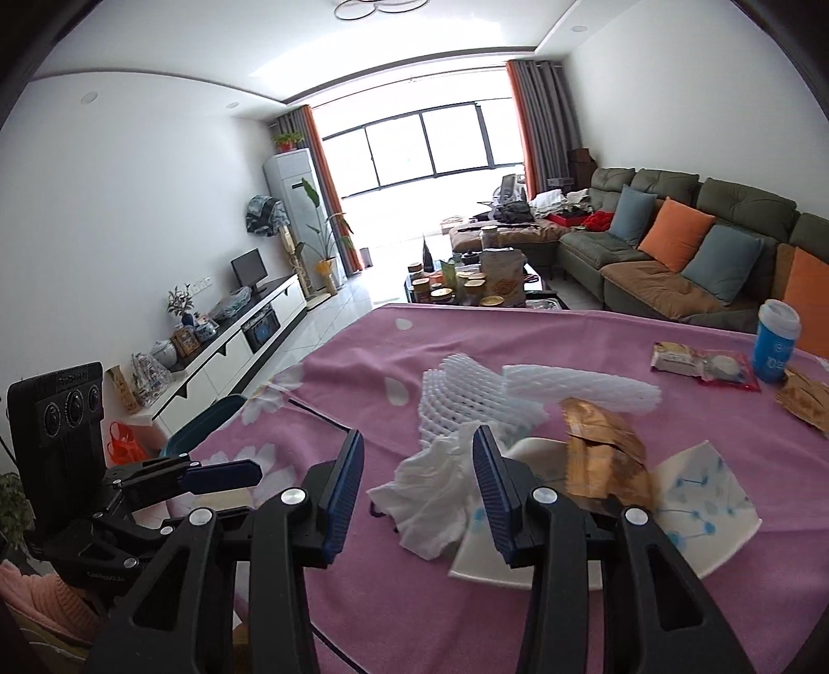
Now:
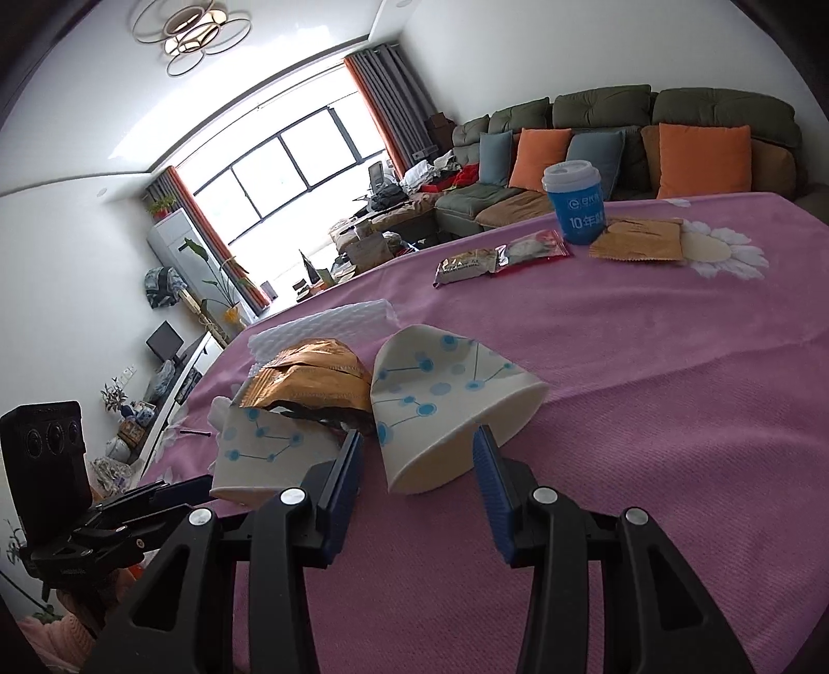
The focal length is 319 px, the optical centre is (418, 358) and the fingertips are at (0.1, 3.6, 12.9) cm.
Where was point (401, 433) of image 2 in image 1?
[691, 546]
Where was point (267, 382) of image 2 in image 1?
[584, 459]
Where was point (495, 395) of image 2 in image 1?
[746, 527]
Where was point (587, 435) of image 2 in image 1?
[764, 562]
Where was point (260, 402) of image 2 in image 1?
[594, 492]
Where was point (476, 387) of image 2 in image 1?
[732, 513]
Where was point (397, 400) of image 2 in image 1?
[687, 512]
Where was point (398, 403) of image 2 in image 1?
[689, 516]
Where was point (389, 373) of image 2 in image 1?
[683, 483]
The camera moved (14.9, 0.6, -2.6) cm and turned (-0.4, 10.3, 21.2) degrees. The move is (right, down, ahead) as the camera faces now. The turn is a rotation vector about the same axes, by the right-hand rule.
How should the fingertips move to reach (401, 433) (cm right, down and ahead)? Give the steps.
Match in image 1: (691, 546)
Lens distortion: too large to triangulate
Depth ≈ 13.9 cm
Right of the camera = (x - centre x) × depth / focal length = (401 - 418) × 13.9 / 319 = -0.7 cm
Down from the camera = (y - centre y) × depth / focal length = (433 - 358) × 13.9 / 319 = 3.3 cm
From the fingertips = (right, down, depth) - fingertips = (-0.7, 3.3, 13.9) - (0.1, 3.6, 12.9) = (-0.8, -0.3, 1.0) cm
Between the fingers? maybe
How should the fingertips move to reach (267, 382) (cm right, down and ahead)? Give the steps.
Match in image 1: (584, 459)
Lens distortion: too large to triangulate
Depth ≈ 17.0 cm
Right of the camera ≈ -8.7 cm
Down from the camera ≈ 1.4 cm
From the fingertips = (right, down, depth) - fingertips = (-8.7, 1.4, 17.0) - (0.1, 3.6, 12.9) = (-8.8, -2.2, 4.1) cm
Between the fingers? no
